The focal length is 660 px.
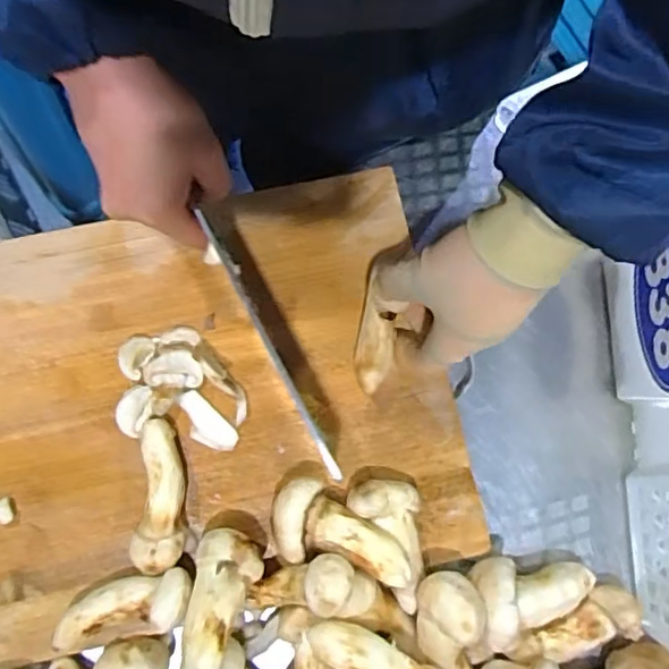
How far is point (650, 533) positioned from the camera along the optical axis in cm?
45.5

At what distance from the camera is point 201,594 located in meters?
0.393

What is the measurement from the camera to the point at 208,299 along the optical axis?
0.459m

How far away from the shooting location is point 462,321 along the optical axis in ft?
1.225

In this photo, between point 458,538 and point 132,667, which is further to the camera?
point 458,538

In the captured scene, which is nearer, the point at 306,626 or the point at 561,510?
the point at 306,626

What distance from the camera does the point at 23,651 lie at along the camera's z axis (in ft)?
1.362

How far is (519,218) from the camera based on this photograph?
322 millimetres

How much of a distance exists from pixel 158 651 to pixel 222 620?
2.45 inches

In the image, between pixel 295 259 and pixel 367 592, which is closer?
pixel 367 592

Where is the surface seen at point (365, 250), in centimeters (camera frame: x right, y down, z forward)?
(2.2, -6.1, 48.0)

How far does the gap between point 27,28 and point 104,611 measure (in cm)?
32.5

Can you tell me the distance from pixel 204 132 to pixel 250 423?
19.6cm

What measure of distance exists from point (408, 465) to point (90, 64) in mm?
315

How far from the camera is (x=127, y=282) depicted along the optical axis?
0.453m

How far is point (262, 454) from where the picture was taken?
44.7cm

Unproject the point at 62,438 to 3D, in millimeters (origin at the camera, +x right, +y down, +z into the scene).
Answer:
(-181, 69, 432)

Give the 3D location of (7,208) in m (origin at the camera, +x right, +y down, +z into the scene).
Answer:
(-0.645, -0.249, 1.256)

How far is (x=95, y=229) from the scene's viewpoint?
1.503 feet

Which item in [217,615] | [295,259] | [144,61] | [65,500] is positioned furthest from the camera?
[295,259]

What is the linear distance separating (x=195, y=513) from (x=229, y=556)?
0.159 feet

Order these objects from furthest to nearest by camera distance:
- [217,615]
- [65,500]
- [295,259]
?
[295,259] → [65,500] → [217,615]

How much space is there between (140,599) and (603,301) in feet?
1.251
